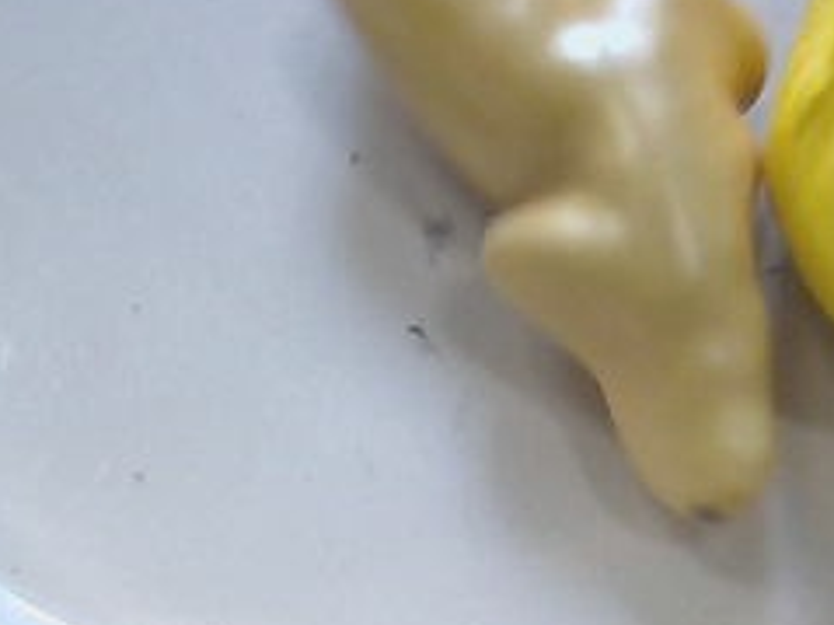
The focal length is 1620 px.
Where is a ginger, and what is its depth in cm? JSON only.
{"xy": [570, 71], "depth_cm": 21.3}
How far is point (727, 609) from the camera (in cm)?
21.0
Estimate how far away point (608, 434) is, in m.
0.22
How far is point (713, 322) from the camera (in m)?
0.20
